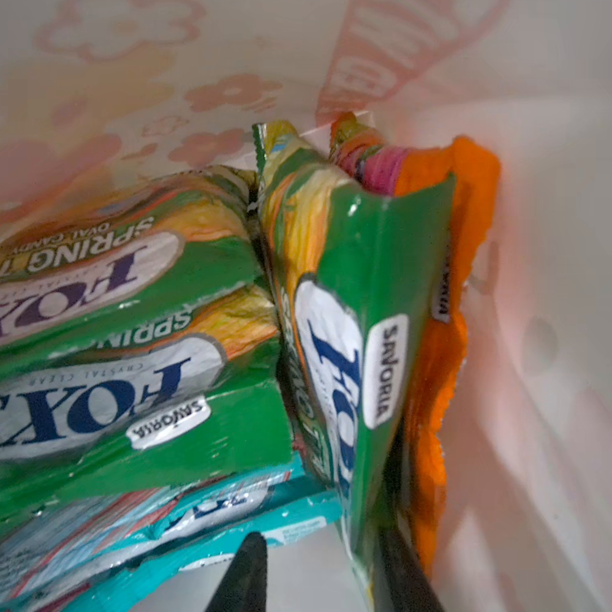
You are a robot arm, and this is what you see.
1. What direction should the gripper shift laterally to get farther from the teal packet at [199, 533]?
right
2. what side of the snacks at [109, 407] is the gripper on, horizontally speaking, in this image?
right
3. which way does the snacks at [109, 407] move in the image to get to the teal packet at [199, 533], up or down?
down
